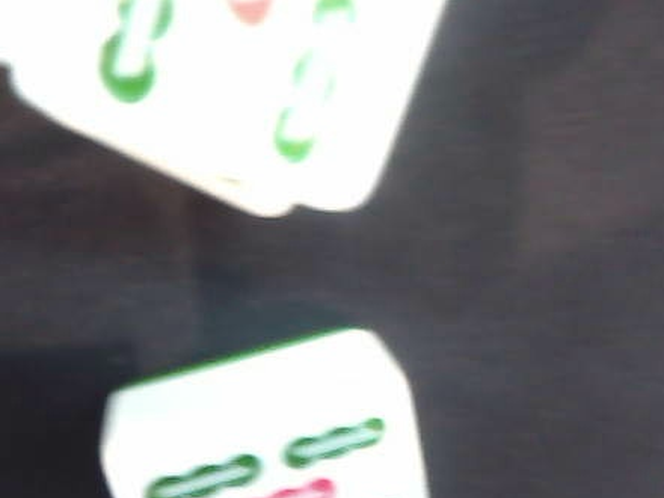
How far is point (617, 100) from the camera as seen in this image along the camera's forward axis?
122mm

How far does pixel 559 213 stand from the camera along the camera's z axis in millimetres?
125

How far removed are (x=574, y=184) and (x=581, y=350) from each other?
0.112 feet

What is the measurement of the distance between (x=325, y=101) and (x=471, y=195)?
0.195ft

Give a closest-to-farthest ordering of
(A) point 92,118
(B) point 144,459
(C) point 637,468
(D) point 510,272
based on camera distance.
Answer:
1. (A) point 92,118
2. (B) point 144,459
3. (D) point 510,272
4. (C) point 637,468

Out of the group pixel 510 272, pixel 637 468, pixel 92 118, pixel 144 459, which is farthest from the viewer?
pixel 637 468

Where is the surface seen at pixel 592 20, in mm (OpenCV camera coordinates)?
(44, -38, 117)

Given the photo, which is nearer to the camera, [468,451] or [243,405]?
[243,405]

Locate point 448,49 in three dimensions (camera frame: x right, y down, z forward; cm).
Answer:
(1.9, -3.2, 11.3)

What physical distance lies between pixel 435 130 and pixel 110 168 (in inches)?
2.05

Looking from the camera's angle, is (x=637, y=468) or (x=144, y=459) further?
(x=637, y=468)

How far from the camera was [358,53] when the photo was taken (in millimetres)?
66

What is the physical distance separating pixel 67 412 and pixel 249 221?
4.4cm

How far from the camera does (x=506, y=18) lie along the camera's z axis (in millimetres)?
113

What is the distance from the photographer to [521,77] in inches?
4.59

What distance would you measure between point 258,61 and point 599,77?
0.078 metres

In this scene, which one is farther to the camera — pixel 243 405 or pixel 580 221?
pixel 580 221

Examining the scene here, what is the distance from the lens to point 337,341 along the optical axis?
11.7cm

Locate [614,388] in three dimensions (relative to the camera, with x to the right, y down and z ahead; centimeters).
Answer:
(5.9, 2.9, 14.0)

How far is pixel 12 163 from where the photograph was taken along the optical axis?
10.2 centimetres

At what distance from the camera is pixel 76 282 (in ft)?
0.357

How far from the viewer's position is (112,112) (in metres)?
0.063

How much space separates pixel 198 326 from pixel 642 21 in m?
0.092
